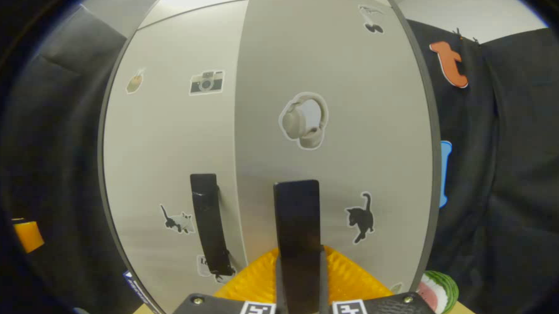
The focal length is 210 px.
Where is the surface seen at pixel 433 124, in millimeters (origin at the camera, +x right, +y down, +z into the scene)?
(186, -49, 189)

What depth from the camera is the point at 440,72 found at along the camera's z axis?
0.516 m

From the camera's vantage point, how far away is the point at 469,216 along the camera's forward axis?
494 millimetres

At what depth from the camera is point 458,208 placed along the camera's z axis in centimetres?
50.4

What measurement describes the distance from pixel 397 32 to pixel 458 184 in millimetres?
662

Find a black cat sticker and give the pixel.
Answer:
(361, 216)

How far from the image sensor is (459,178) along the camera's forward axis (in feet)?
1.668

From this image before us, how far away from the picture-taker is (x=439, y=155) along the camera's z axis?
189 millimetres

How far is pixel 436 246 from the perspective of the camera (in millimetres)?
521

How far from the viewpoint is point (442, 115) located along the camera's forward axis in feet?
1.704

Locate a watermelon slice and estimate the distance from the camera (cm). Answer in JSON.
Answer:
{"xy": [436, 292], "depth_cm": 29.6}

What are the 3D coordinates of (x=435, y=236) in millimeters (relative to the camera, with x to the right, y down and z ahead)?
(573, 334, 522)

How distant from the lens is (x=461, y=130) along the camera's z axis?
507mm
